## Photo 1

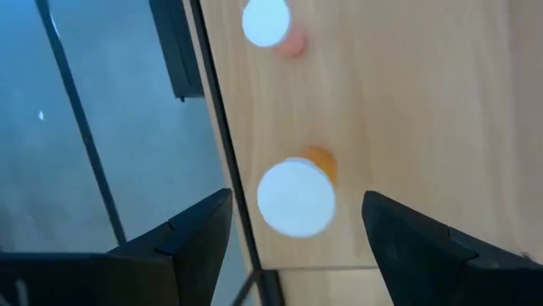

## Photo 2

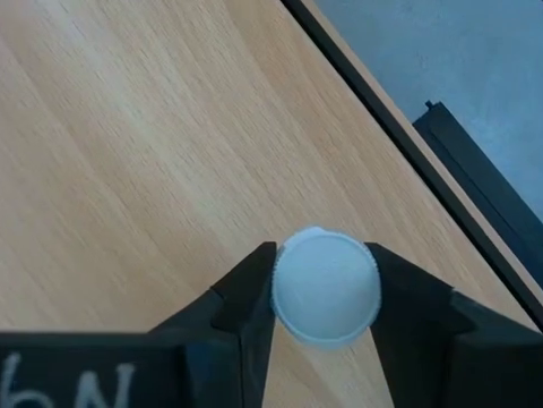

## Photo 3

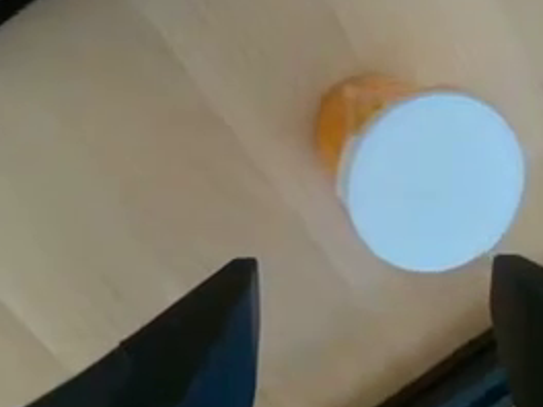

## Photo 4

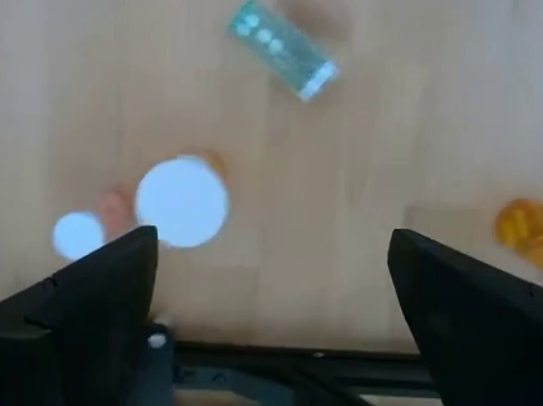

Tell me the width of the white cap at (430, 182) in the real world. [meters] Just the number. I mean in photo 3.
0.044

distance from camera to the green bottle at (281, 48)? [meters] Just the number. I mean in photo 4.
0.240

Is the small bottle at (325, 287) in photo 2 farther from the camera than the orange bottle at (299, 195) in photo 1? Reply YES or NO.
NO.

